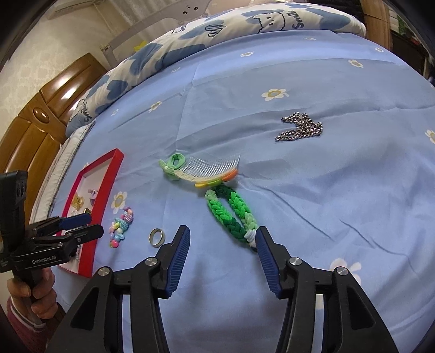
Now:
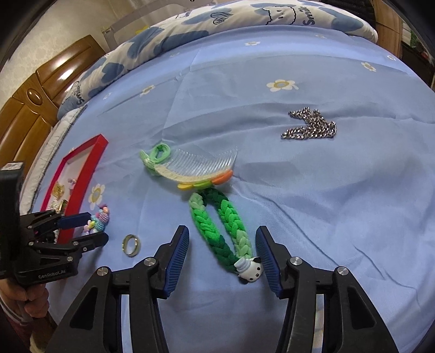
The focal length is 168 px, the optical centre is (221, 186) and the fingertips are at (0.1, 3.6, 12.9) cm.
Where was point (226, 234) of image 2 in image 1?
[236, 217]
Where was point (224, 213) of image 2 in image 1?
[233, 201]
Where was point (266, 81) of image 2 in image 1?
[261, 91]
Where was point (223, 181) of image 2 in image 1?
[230, 178]
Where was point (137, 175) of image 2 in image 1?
[157, 181]
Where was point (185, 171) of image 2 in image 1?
[199, 173]
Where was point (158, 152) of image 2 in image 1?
[174, 161]
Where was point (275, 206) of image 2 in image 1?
[272, 194]
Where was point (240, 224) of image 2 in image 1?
[246, 208]
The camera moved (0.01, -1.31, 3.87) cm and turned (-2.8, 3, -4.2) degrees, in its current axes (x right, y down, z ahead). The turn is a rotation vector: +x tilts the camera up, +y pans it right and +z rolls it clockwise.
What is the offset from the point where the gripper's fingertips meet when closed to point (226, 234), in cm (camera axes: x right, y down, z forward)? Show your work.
Match in image 1: (236, 217)
Lens distortion: small
Corrected for the turn = (236, 217) rotated by (2.8, -3, 4.2) degrees = (225, 209)
Shift in y = 209 - 234 = -25 px
Pixels from centre = 209 - 186 = 23 px
Depth = (focal length * move down - pixels from centre * move ahead) / shift = (168 * (-1.31) - 23 * 3.87) / (-25) = (-220.08 - 89.01) / (-25) = -309.09 / (-25) = 12.4 cm
Right of the camera = (x - centre x) * depth / focal length = (226 - 221) * 12.4 / 168 = 0.4 cm
Down from the camera = (y - centre y) * depth / focal length = (234 - 186) * 12.4 / 168 = 3.5 cm
From the fingertips = (right, down, depth) - fingertips = (0.4, 3.5, 12.4) - (0.1, 3.6, 12.9) = (0.3, -0.1, -0.5) cm
Between the fingers? yes
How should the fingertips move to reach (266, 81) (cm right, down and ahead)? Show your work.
Match in image 1: (261, 91)
Lens distortion: too large to triangulate
Depth ~ 23.2 cm
Right of the camera ~ 7.6 cm
Down from the camera ~ -17.6 cm
From the fingertips = (right, down, depth) - fingertips = (7.6, -17.6, 23.2) - (0.1, 3.6, 12.9) = (7.5, -21.2, 10.3) cm
Between the fingers? no
